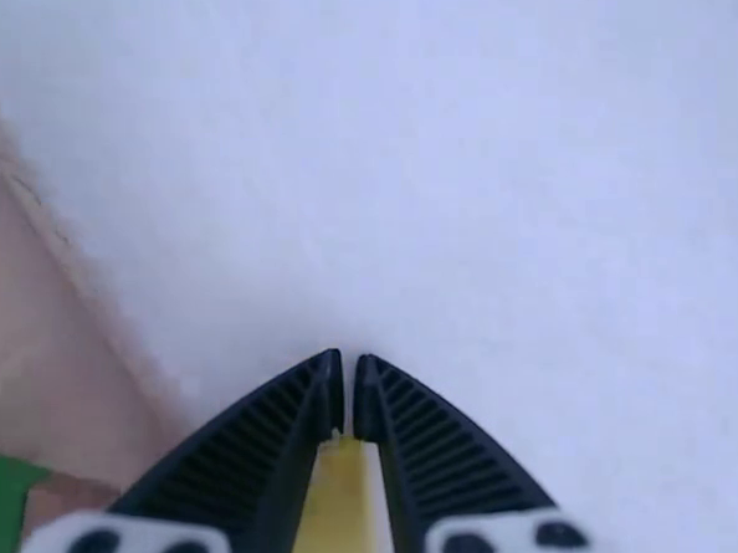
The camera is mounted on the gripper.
> Tell me the distance from the viewpoint to the tray seen at x=11, y=313. In centimeters, please. No need to be exact. Digits only.
14
> What is the direct line distance between the tray seen at x=11, y=313 and the spot at pixel x=324, y=13 in centimeters? No need to be exact. Digits only.
11
> The spot at pixel x=324, y=13: how much farther than the spot at pixel x=487, y=544 in centimeters? No need to be exact. Digits only.
6
